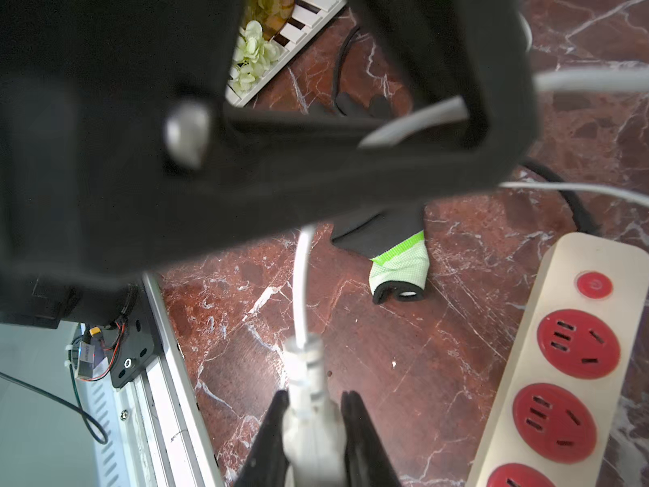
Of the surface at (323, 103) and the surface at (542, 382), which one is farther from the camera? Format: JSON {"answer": "surface at (323, 103)"}
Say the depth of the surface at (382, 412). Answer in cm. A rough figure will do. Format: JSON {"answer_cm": 22}
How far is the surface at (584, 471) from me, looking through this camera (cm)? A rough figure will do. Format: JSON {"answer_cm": 15}
